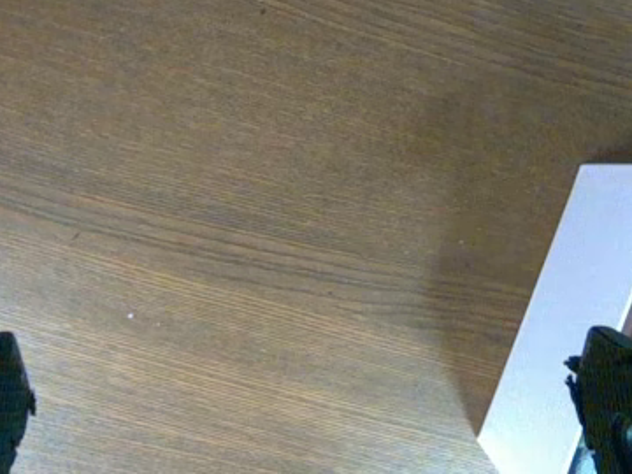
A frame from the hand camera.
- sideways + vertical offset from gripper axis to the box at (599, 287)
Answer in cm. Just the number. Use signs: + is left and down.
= [-15.3, 11.9]
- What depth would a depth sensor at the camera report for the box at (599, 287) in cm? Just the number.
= 29.7
